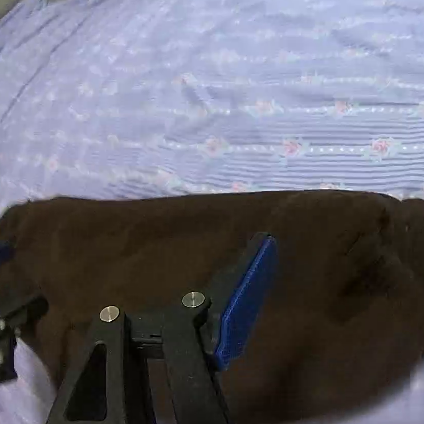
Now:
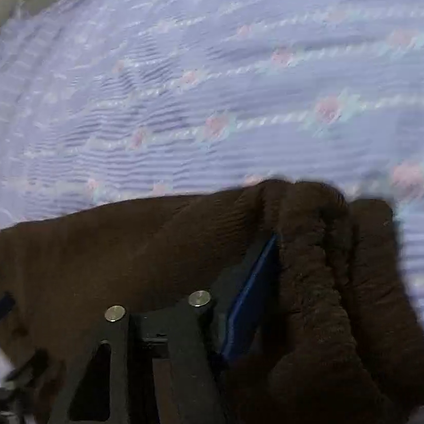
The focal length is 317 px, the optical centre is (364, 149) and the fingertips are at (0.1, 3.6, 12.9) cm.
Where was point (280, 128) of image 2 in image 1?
[346, 155]
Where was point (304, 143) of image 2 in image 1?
[365, 167]
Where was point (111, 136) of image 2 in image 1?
[180, 139]
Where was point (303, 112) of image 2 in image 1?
[363, 147]
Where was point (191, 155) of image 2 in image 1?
[270, 166]
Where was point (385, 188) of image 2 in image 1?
[421, 196]
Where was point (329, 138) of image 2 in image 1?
[382, 165]
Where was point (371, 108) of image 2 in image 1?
[410, 149]
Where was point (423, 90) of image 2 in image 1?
out of view
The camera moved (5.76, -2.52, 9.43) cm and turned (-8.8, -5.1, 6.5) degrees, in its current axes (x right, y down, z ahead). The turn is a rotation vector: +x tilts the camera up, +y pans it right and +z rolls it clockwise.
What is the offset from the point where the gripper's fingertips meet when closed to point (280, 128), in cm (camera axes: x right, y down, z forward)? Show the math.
Match in image 1: (346, 155)
Lens distortion: small
Without the rotation = (346, 155) rotated by (8.8, 5.1, -6.5) degrees = (372, 107)
Shift in x = 372 - 280 = 92 px
Pixels from centre = 372 - 364 = 8 px
Depth = (focal length * move right - pixels from centre * move ahead) / shift = (317 * 5.76 - 8 * 9.43) / 92 = (1825.92 - 75.44) / 92 = 1750.48 / 92 = 19.0 cm
Right of the camera ~ -5.2 cm
Down from the camera ~ -1.3 cm
From the fingertips = (right, down, depth) - fingertips = (-5.2, -1.3, 19.0) - (0.1, 3.6, 12.9) = (-5.3, -4.9, 6.1) cm
Between the fingers? no
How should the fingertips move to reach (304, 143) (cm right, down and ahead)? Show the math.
Match in image 1: (365, 167)
Lens distortion: small
Without the rotation = (365, 167) rotated by (8.8, 5.1, -6.5) degrees = (393, 116)
Shift in x = 393 - 304 = 89 px
Pixels from centre = 393 - 364 = 29 px
Depth = (focal length * move right - pixels from centre * move ahead) / shift = (317 * 5.76 - 29 * 9.43) / 89 = (1825.92 - 273.47) / 89 = 1552.45 / 89 = 17.4 cm
Right of the camera = (x - centre x) * depth / focal length = (304 - 364) * 17.4 / 317 = -3.3 cm
Down from the camera = (y - centre y) * depth / focal length = (143 - 149) * 17.4 / 317 = -0.3 cm
From the fingertips = (right, down, depth) - fingertips = (-3.3, -0.3, 17.4) - (0.1, 3.6, 12.9) = (-3.4, -3.9, 4.5) cm
Between the fingers? no
